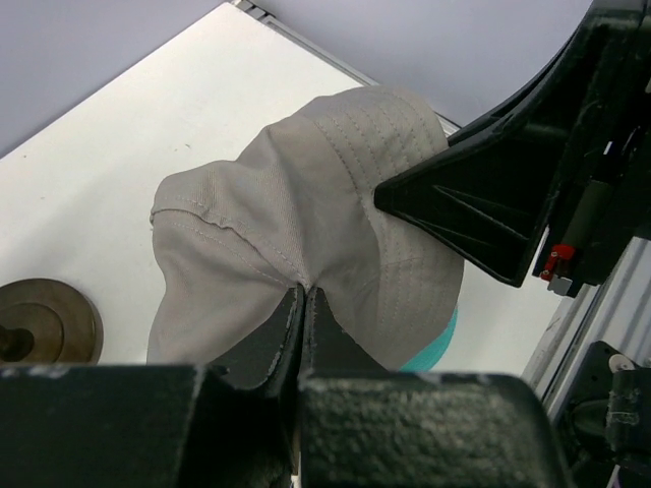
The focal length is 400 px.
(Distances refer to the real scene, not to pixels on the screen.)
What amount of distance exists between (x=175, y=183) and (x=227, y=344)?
73 mm

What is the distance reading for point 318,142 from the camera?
0.185 m

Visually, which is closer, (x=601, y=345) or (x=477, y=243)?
(x=477, y=243)

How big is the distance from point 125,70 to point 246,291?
1.985ft

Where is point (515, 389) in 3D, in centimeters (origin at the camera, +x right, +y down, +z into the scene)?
(1.6, 1.2, 3.3)

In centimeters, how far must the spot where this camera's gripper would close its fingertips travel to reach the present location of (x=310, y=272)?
0.8

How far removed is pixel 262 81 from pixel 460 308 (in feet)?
1.452

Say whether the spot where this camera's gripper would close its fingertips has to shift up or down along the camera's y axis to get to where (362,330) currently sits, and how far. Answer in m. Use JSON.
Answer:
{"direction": "down", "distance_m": 0.023}

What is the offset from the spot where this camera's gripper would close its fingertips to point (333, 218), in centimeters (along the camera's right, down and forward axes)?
(0.9, -3.1, 2.9)

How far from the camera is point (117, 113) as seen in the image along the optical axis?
57.7cm

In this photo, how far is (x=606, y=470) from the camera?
1.362 ft

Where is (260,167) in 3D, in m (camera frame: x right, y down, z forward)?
(-0.026, -0.034, 0.169)

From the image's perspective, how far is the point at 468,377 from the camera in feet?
0.109

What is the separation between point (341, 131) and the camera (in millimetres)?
188

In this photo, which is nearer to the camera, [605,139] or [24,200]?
[605,139]

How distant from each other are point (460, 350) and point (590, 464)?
17.0cm

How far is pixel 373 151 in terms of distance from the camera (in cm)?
19.0

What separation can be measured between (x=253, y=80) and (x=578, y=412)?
0.613 m

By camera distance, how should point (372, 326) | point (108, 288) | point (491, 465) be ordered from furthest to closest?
point (108, 288) → point (372, 326) → point (491, 465)

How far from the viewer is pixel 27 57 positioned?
49.4 centimetres

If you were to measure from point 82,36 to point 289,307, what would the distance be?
0.601 meters

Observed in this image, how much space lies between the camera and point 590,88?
112 mm

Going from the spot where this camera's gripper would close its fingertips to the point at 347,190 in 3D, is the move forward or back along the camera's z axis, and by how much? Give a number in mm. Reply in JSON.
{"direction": "forward", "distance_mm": 41}

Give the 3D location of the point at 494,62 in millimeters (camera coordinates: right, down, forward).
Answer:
(235, -255, 542)

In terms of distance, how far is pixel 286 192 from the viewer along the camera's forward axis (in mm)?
163

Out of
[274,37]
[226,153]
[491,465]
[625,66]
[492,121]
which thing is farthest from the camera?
[274,37]

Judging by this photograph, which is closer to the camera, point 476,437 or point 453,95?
point 476,437
